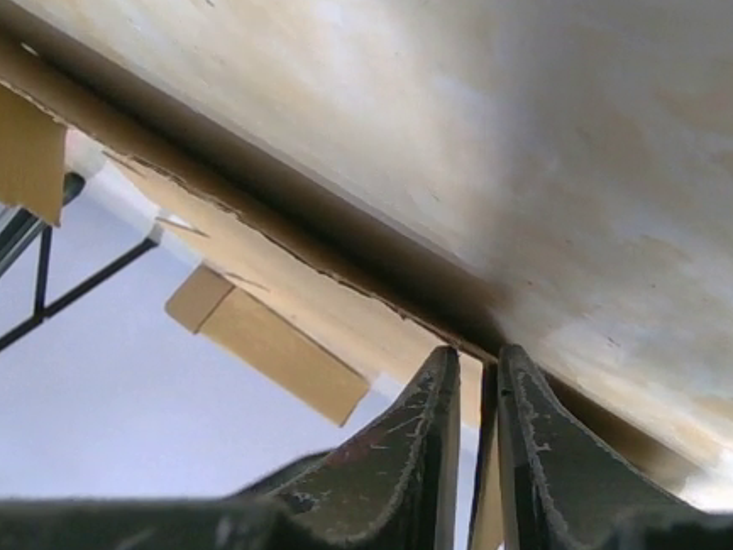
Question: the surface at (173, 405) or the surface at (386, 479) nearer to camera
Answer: The surface at (386, 479).

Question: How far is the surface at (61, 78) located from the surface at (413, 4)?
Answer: 7.8 inches.

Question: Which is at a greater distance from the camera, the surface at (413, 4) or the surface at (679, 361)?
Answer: The surface at (679, 361).

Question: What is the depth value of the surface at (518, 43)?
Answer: 2.5 inches.

